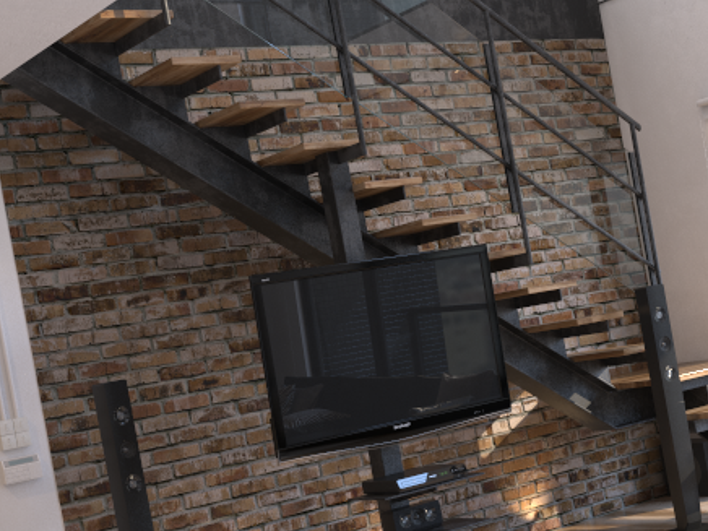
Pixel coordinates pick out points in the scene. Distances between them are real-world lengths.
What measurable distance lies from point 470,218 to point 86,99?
1714 mm

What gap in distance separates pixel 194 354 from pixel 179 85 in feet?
4.08

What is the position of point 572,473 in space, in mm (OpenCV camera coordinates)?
(1189, 1133, 7738)

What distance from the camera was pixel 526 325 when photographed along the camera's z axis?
25.3ft

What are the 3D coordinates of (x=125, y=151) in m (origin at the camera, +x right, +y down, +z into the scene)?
(-0.94, -0.47, 6.16)

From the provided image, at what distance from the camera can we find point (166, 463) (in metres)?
6.47

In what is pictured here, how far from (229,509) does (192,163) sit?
62.7 inches

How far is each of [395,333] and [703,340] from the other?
8.44ft

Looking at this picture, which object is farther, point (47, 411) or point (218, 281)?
point (218, 281)

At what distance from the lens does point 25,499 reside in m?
6.11

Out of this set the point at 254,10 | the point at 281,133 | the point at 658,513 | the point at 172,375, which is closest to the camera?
the point at 254,10

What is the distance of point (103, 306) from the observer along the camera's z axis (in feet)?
21.0

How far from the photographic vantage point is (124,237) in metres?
6.52

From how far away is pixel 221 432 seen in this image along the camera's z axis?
6636 mm

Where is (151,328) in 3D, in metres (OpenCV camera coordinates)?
(-0.90, 0.29, 6.52)

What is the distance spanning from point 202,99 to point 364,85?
101cm

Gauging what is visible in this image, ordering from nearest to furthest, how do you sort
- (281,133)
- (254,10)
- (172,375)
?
(254,10) < (172,375) < (281,133)

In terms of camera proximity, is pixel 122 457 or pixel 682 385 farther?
pixel 682 385

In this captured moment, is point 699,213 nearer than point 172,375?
No

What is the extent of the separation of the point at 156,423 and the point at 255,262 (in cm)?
91

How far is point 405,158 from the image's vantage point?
7.42 metres

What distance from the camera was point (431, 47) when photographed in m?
6.37

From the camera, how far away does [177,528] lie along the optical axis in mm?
6450
